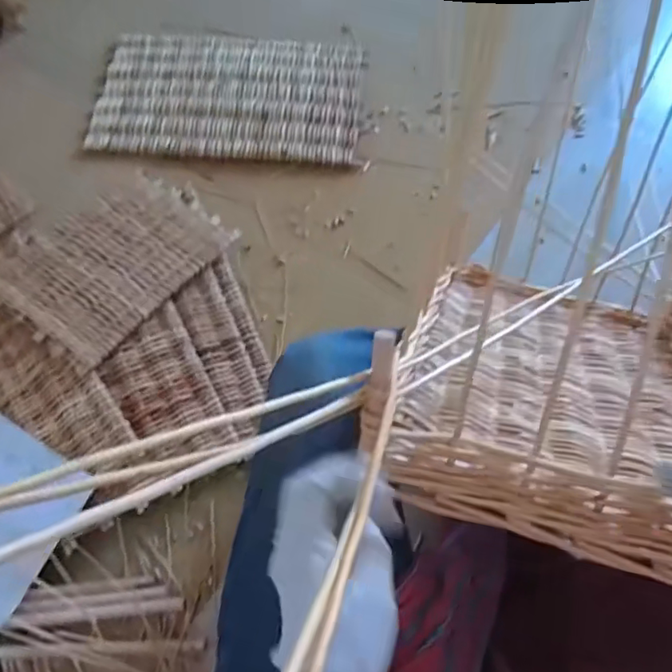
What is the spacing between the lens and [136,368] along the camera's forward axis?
853mm

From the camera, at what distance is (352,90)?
111.5 centimetres

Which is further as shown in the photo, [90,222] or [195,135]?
[195,135]

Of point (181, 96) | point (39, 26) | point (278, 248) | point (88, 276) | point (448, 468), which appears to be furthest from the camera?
point (39, 26)

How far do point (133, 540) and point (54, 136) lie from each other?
30.35 inches

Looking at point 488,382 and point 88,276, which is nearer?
point 488,382

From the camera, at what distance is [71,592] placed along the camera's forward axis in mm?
768

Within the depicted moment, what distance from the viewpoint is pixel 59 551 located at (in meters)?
0.76

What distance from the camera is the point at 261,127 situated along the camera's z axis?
108.7cm

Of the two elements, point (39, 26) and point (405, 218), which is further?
point (39, 26)

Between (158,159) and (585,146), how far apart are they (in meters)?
0.80

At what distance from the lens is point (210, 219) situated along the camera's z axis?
981 millimetres

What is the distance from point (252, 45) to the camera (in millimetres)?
1174

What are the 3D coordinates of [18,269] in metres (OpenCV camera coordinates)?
(-0.502, -0.105, 0.899)

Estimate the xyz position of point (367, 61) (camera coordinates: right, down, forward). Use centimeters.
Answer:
(6.6, -57.1, 118.2)

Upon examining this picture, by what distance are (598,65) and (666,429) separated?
883 mm

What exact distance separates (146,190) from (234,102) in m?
0.27

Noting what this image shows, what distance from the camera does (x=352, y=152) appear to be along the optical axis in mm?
1073

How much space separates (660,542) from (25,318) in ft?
2.76

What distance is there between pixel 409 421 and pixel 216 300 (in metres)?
0.52

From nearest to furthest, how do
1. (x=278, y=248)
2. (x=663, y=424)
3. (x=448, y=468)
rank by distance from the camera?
(x=448, y=468)
(x=663, y=424)
(x=278, y=248)

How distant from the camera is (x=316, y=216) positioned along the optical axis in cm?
102.4

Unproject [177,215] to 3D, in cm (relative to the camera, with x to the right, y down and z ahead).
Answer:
(-27.0, -20.6, 96.8)
